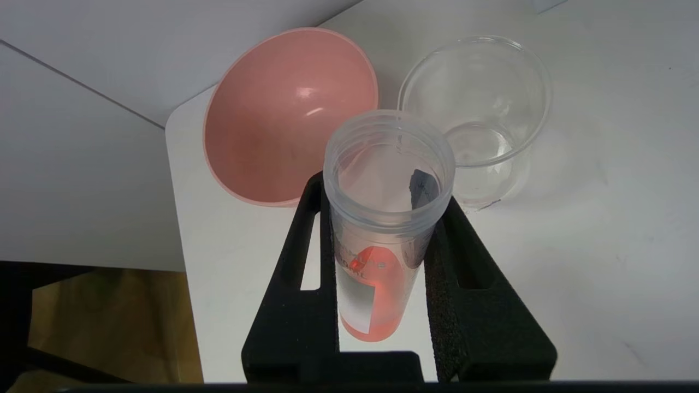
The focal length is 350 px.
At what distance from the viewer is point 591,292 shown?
240 mm

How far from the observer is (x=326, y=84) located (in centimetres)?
32.6

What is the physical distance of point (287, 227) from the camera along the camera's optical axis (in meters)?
0.332

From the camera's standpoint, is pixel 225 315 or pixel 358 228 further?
pixel 225 315

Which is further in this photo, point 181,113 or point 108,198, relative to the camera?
point 108,198

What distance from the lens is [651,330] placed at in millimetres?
225

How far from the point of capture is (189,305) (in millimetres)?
1303

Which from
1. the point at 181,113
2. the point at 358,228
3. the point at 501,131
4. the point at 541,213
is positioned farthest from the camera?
the point at 181,113

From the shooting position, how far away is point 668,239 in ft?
0.766

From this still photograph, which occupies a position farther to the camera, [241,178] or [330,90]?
[330,90]

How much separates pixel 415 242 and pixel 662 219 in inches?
9.50

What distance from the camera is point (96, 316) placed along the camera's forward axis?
145.6 centimetres

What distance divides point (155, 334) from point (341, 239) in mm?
1514

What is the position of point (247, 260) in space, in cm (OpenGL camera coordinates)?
(-9.5, -6.4, -33.8)

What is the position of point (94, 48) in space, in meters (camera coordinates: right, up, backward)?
(-0.230, 0.133, -0.319)

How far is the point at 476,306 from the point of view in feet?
0.239

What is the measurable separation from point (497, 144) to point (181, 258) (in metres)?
0.810

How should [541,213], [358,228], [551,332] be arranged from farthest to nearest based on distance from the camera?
[541,213] → [551,332] → [358,228]

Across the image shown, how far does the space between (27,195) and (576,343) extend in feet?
2.044

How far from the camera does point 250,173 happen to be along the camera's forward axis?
0.309m

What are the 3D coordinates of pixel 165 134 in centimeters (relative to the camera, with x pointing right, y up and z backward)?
(-21.3, 7.0, -41.5)

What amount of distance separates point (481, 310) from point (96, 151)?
19.74 inches

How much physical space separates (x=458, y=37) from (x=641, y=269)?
0.767 feet
